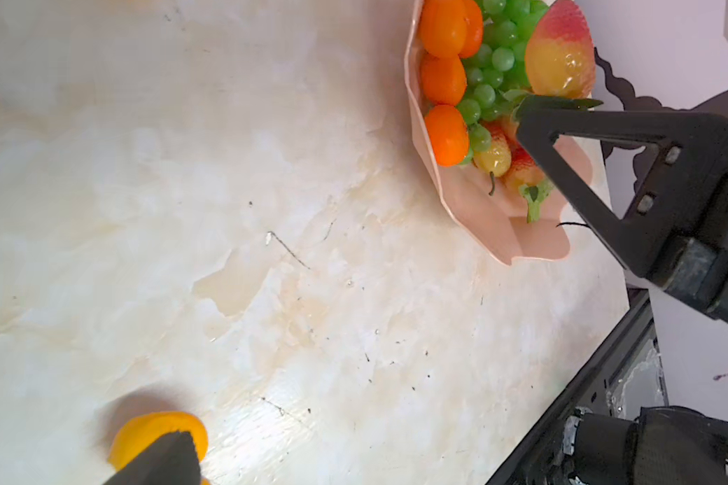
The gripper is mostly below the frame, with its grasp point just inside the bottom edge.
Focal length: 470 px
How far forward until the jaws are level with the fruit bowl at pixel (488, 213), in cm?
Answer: Approximately 28.0 cm.
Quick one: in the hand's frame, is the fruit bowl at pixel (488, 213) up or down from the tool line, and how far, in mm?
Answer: 101 mm down.
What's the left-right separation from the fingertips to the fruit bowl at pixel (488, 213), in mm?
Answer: 64 mm to the right.
